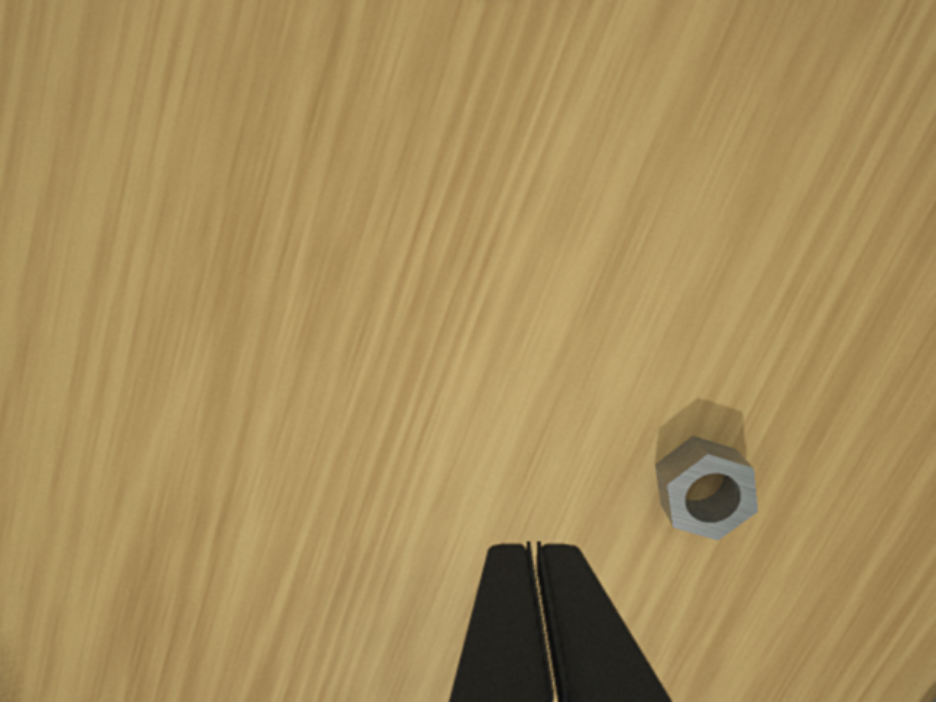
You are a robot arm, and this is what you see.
Based on this wrist cam shot, is the nut left of where the TCP is now?
Nope.

how much the gripper must go left-right, up-down and front-back for touching the spot at (x=619, y=122) (centimetres)? No need to be exact. Say it as you would aloud.
Right three centimetres / up seven centimetres / forward ten centimetres.

Find the offset of the spot at (x=281, y=237) from the fingertip point, expressed in the gripper frame. (Unit: centimetres) No need to be exact. Say it as you would aloud.
Left six centimetres / up four centimetres / forward ten centimetres.

What does the arm have to do, in the gripper's frame, to bring its fingertips to the spot at (x=748, y=244) (centimetres)? No need to be exact. Say it as you would aloud.
Right seven centimetres / up four centimetres / forward ten centimetres.

how far away is the nut from the camera in this shot
(Unit: centimetres) No need to be exact. Say it as you would aloud.
Twenty centimetres.

